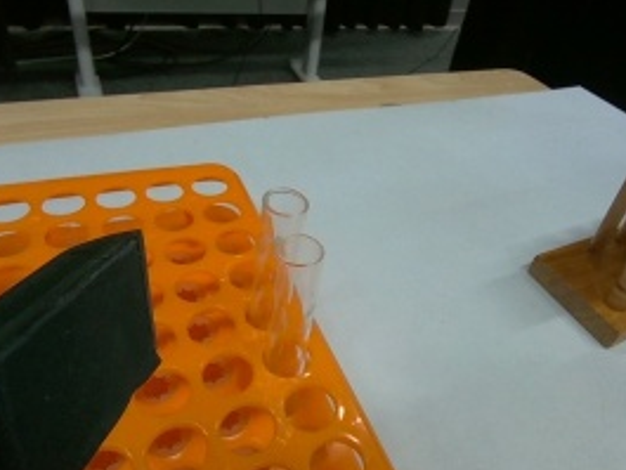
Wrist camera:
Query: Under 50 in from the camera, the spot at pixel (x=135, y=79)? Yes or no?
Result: No
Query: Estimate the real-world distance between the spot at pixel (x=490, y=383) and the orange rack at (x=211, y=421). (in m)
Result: Roughly 0.148 m
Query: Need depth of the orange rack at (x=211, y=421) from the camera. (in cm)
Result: Roughly 17.1 cm
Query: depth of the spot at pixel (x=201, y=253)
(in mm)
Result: Roughly 235 mm
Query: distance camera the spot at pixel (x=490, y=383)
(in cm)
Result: Roughly 25.2 cm
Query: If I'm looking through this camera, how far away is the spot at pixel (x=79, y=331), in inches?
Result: Roughly 2.7 in
